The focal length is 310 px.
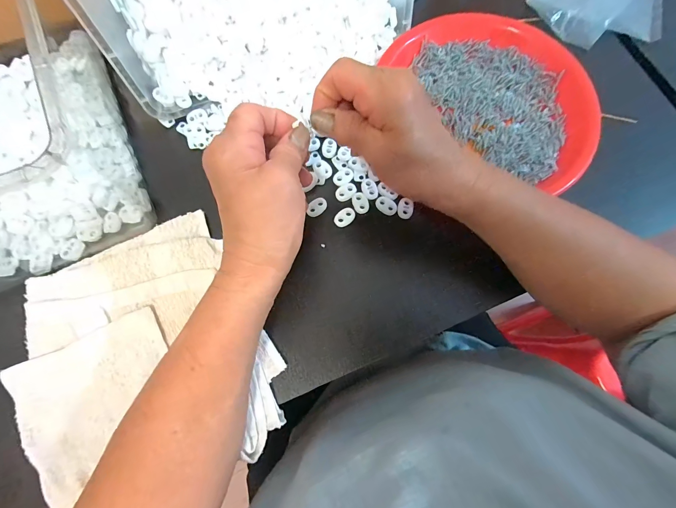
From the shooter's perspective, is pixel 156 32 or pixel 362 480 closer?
pixel 362 480

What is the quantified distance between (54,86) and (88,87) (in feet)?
0.130

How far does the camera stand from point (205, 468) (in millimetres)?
208

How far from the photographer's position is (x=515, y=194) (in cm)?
23.1

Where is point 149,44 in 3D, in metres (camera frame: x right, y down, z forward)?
(-0.189, -0.210, 0.314)

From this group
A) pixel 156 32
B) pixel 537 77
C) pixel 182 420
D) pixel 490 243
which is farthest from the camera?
pixel 537 77

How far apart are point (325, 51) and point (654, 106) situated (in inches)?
15.17

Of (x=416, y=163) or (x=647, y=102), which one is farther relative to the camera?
(x=647, y=102)

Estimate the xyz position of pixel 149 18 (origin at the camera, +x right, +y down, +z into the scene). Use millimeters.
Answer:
(-185, -231, 307)

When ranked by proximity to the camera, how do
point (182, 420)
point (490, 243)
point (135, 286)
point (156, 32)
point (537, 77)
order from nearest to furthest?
point (182, 420), point (490, 243), point (135, 286), point (156, 32), point (537, 77)

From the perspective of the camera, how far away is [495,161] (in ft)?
1.067

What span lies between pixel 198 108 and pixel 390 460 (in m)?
0.377

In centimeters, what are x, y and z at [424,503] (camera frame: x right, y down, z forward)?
(5.2, 14.9, 18.7)

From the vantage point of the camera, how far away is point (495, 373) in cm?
27.6

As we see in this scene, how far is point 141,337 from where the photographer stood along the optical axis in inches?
10.62

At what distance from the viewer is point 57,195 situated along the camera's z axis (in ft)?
1.020

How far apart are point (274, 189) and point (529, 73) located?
33.9 centimetres

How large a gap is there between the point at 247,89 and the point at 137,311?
0.807 feet

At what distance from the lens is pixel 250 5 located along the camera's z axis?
31.4 centimetres

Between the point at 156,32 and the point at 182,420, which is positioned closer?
the point at 182,420

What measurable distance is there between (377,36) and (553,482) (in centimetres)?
41.2

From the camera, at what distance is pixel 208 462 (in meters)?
0.209

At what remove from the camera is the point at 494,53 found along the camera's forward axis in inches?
14.04
